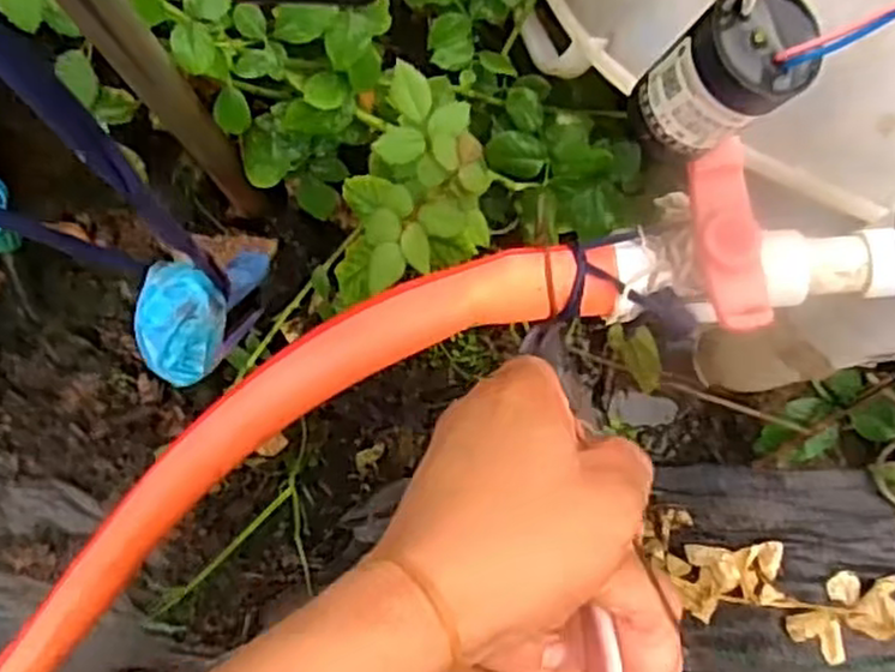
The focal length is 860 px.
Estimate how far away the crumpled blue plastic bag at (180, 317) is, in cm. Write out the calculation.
Opposite edges: (180, 261), (180, 387)
Real size ≈ 4.3 cm
Size in pixels = 387 - 261 = 126 px
Depth = focal length * real size / size in pixels = 860 * 4.3 / 126 = 29.3 cm
